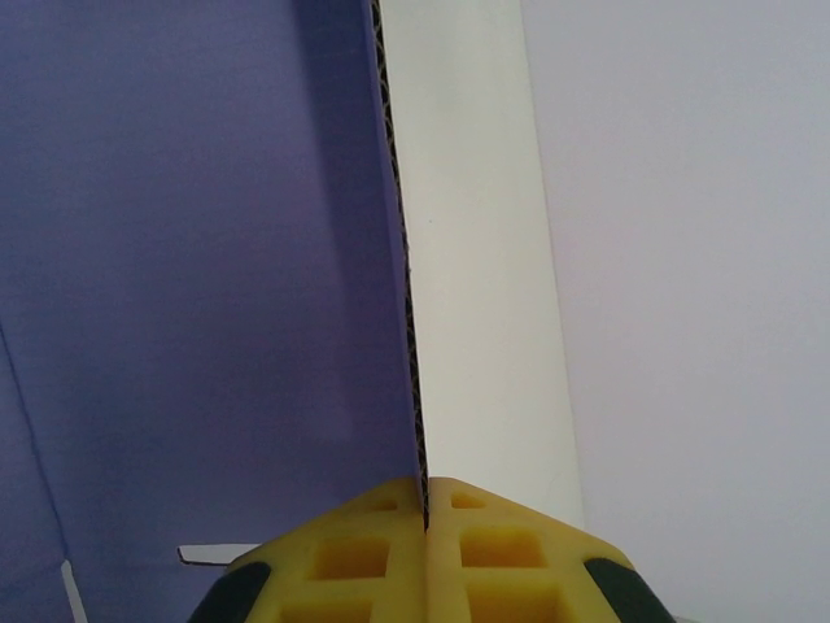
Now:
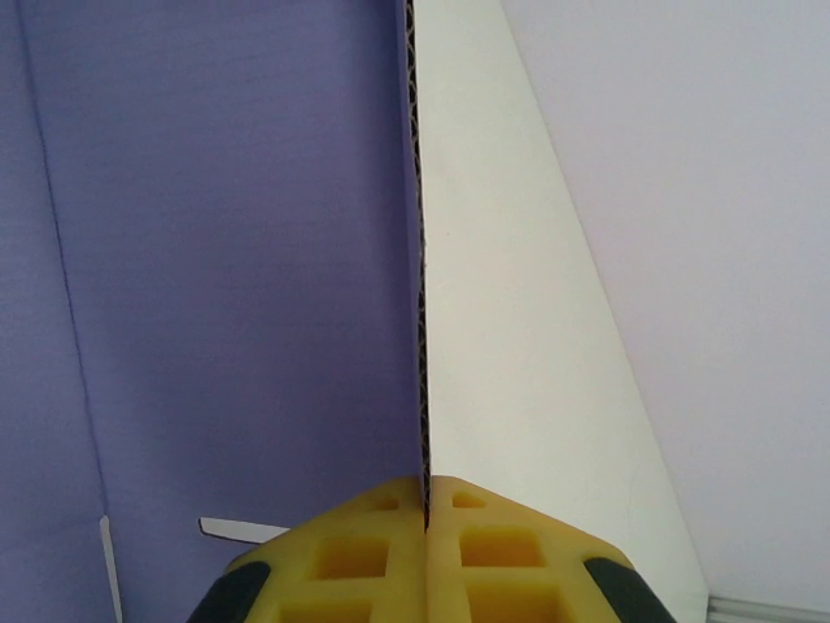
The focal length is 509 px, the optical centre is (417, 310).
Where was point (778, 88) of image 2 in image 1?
[765, 142]
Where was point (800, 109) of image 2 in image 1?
[780, 167]
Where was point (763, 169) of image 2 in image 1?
[733, 216]
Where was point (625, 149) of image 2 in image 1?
[609, 167]
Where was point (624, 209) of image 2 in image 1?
[595, 225]
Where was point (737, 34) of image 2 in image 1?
[741, 79]
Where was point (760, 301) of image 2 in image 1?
[700, 339]
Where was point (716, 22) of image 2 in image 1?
[724, 62]
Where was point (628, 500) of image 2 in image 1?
[543, 506]
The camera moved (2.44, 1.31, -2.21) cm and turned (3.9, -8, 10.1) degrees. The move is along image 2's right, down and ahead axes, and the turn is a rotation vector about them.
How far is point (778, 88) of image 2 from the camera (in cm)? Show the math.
In image 1: (765, 142)
Lens distortion: small
Corrected for the turn = (765, 142) rotated by (-3.9, 8, -10.1) degrees = (833, 94)
Shift in x = 833 - 778 = 55 px
Pixels from centre = 833 - 417 = 416 px
Depth = (focal length * move right - pixels from centre * move ahead) / shift = (509 * 2.44 - 416 * (-2.21)) / 55 = (1241.96 - (-919.36)) / 55 = 2161.32 / 55 = 39.3 cm
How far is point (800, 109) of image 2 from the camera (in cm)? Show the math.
In image 1: (780, 167)
Lens distortion: small
Corrected for the turn = (780, 167) rotated by (-3.9, 8, -10.1) degrees = (857, 116)
Shift in x = 857 - 800 = 57 px
Pixels from centre = 857 - 417 = 440 px
Depth = (focal length * move right - pixels from centre * move ahead) / shift = (509 * 2.44 - 440 * (-2.21)) / 57 = (1241.96 - (-972.4)) / 57 = 2214.36 / 57 = 38.8 cm
